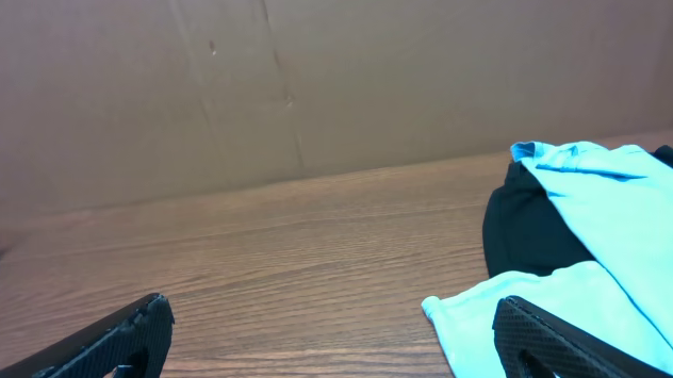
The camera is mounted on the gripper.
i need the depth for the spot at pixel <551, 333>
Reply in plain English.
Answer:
Close to 7.2 cm.
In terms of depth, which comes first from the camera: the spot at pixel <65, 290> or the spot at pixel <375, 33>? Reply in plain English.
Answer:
The spot at pixel <65, 290>, by the look of it.
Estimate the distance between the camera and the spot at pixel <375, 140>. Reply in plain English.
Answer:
62.8 cm, roughly.
